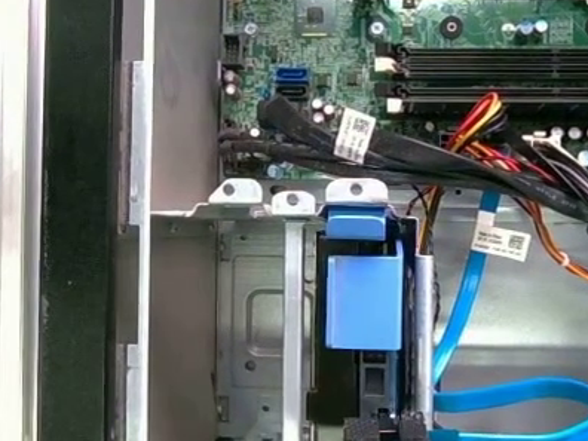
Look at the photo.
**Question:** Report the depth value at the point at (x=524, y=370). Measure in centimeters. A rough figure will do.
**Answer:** 31 centimeters, roughly.

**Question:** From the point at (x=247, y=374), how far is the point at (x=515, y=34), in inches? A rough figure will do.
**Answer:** About 9 inches.

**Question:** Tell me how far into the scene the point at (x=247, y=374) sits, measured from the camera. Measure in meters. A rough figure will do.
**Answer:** Its depth is about 0.32 meters.

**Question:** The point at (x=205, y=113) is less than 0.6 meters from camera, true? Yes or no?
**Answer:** yes

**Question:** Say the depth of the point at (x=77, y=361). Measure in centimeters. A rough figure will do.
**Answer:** Its depth is about 16 centimeters.

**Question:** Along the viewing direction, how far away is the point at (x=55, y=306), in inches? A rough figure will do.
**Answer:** Looks like 6 inches.

